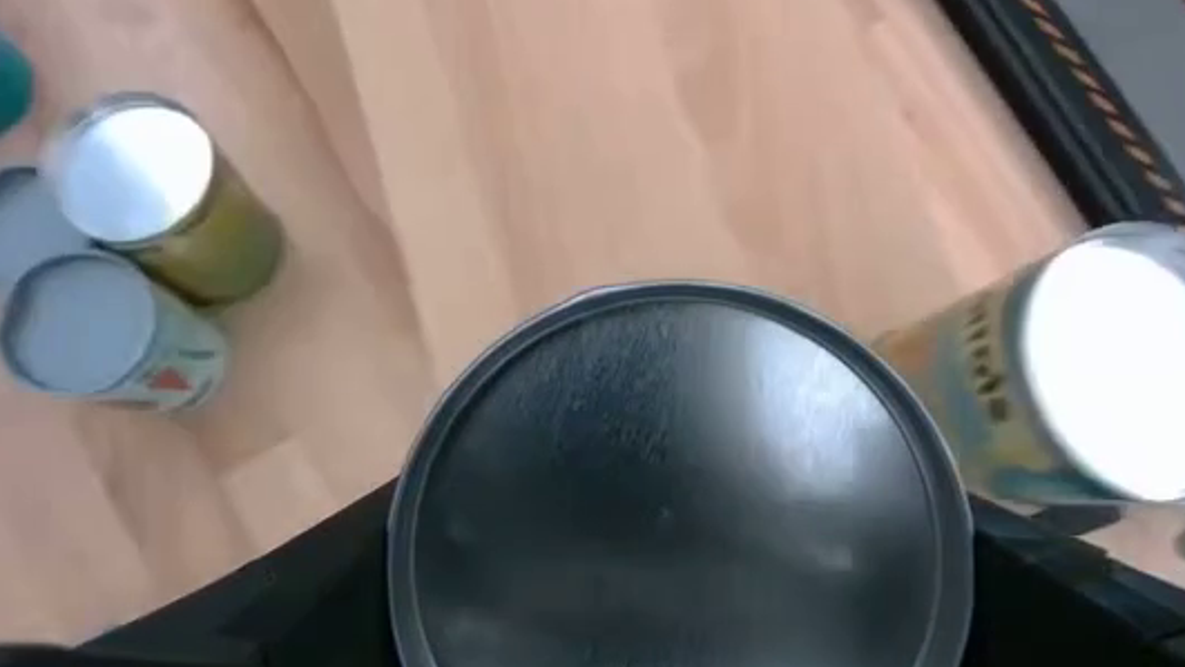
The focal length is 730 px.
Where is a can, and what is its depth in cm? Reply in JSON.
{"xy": [683, 520], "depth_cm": 8.1}
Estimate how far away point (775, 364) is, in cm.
8.3
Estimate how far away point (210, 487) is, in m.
0.369
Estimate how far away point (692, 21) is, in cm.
28.1
